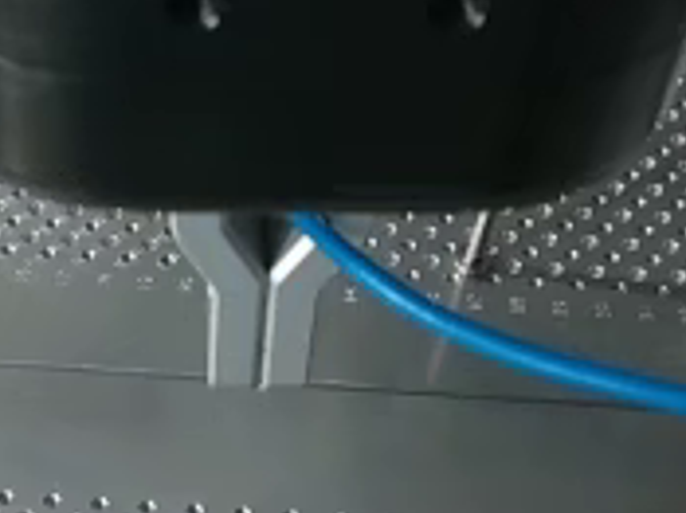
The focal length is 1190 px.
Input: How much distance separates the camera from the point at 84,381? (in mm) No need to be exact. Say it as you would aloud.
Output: Five hundred twenty-five millimetres.
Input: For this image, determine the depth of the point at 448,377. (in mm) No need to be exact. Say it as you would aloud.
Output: Five hundred fifty-five millimetres.
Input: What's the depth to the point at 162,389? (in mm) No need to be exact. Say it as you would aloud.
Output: Five hundred twenty-eight millimetres.
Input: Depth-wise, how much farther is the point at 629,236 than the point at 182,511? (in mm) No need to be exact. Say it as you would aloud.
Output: One hundred forty-three millimetres.
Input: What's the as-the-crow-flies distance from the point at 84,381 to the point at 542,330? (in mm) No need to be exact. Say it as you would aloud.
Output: Two hundred eighteen millimetres.
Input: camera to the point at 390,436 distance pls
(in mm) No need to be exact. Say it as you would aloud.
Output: Five hundred twenty-nine millimetres.
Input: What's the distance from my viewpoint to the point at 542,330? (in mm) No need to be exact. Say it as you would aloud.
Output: Five hundred eighty-two millimetres.
